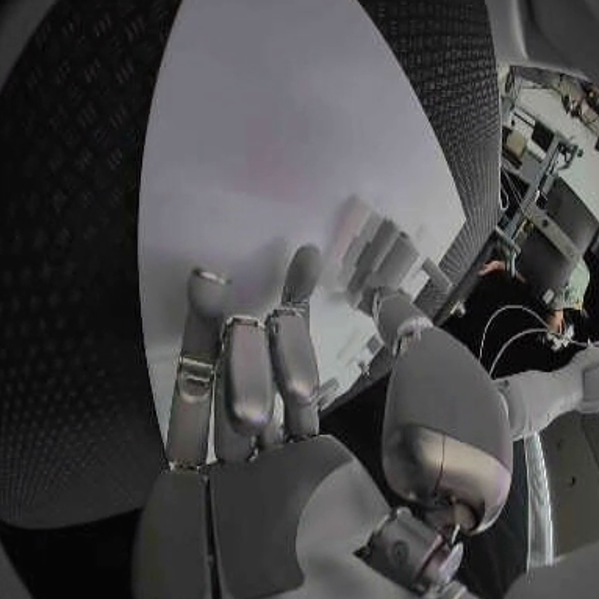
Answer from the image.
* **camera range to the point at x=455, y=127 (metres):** 0.135
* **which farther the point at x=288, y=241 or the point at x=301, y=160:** point at x=288, y=241
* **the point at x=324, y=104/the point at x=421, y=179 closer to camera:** point at x=324, y=104
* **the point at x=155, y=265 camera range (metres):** 0.082
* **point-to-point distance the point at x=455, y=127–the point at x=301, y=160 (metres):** 0.164
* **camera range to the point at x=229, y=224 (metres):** 0.094
